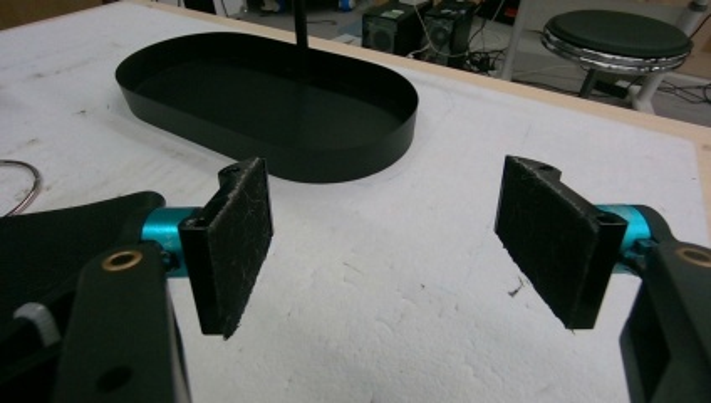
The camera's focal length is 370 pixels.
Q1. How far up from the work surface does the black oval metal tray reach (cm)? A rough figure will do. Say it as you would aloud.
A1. three centimetres

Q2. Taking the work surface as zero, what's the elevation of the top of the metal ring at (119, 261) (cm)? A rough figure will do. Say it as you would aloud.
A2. eleven centimetres

